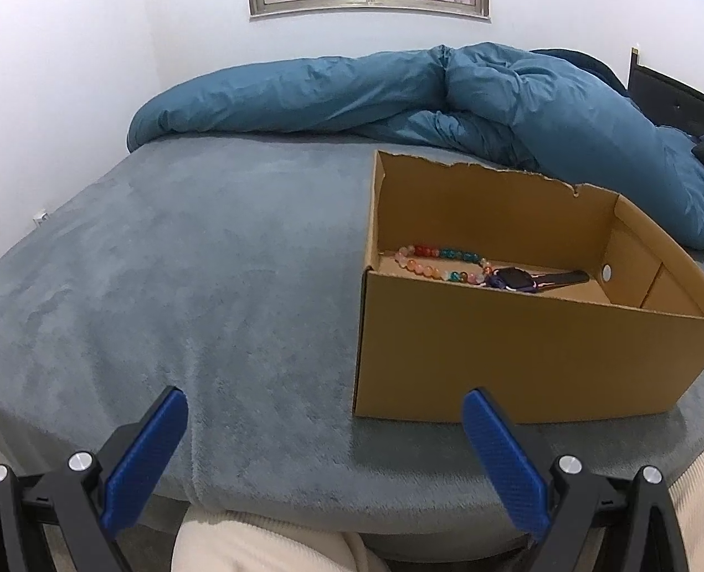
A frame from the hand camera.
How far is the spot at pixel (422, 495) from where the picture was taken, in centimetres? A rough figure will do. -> 16
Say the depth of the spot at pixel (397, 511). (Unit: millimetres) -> 160
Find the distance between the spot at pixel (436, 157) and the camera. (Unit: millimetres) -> 637
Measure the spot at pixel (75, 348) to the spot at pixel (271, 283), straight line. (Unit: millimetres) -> 185
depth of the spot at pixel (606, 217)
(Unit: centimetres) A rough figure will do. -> 29
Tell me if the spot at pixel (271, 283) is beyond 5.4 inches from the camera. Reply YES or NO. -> YES.
